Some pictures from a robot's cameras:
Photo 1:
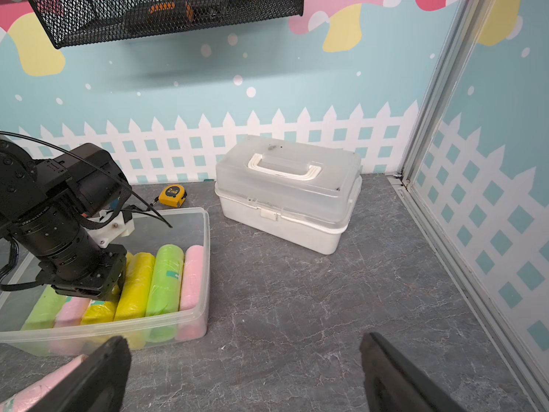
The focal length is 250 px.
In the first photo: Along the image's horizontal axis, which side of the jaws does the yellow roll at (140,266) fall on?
left

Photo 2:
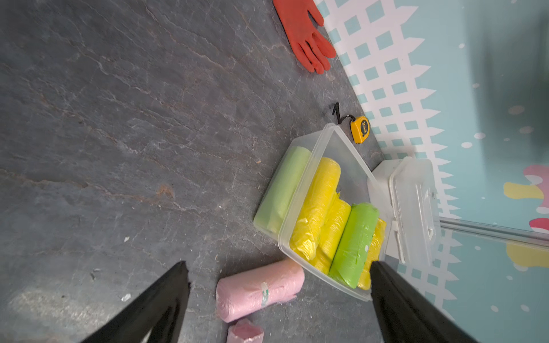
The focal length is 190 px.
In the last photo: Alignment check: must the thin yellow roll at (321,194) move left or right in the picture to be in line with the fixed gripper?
left

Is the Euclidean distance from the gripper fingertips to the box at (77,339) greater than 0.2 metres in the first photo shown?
yes

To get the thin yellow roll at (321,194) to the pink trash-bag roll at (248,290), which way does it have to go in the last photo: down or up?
down

